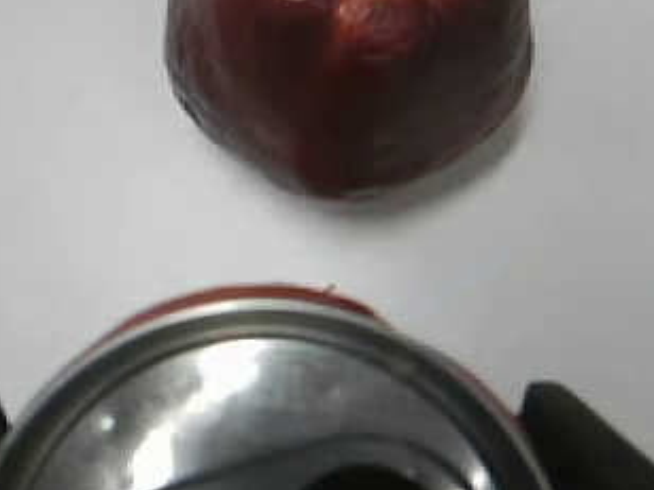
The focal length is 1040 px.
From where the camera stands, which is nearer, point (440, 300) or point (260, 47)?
point (260, 47)

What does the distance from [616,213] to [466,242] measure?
0.114 ft

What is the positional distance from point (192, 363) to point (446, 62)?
10.0 centimetres

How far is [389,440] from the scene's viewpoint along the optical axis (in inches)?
3.59

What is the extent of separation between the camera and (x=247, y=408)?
9.1 cm

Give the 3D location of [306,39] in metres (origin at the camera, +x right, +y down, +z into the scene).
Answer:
(-0.003, -0.034, 0.172)

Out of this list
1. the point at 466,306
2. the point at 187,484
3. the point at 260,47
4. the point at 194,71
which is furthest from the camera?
the point at 466,306

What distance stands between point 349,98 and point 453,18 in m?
0.022

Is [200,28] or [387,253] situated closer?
[200,28]

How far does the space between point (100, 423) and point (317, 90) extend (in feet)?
0.321

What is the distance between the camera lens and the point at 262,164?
0.700ft

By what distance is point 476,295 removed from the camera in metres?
0.241

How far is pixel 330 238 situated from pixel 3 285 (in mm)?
78

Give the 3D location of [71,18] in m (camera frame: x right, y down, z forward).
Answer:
(-0.061, -0.054, 0.246)

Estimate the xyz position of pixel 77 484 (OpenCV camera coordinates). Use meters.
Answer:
(-0.022, 0.021, 0.091)

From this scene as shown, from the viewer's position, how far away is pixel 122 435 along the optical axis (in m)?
0.091

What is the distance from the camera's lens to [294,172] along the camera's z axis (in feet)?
0.670

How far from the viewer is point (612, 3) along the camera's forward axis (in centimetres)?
24.5

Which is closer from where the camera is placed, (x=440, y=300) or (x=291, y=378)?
(x=291, y=378)

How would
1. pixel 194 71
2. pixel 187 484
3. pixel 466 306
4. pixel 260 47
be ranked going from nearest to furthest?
pixel 187 484, pixel 260 47, pixel 194 71, pixel 466 306

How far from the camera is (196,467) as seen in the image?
9.0 centimetres

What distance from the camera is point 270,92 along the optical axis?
183 mm

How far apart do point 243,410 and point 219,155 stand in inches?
6.20
